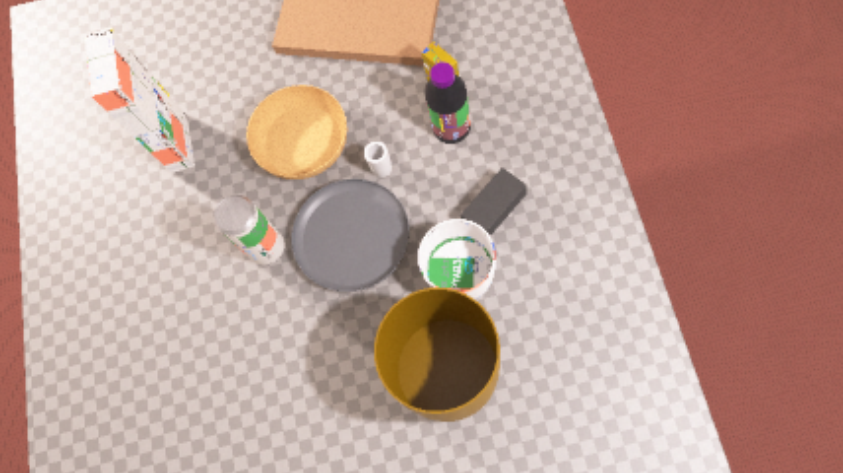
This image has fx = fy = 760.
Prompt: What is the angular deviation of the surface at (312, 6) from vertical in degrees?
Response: 90 degrees

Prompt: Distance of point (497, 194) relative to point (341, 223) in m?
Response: 0.220 metres

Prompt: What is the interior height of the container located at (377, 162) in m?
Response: 0.052 metres

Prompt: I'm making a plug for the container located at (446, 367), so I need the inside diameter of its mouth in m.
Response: 0.135 metres

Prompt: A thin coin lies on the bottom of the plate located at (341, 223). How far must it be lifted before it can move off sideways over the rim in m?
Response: 0.014 metres

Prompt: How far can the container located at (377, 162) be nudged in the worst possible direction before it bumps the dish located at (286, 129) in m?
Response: 0.040 metres

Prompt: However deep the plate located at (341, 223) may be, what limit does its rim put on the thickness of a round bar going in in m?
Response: 0.161 metres

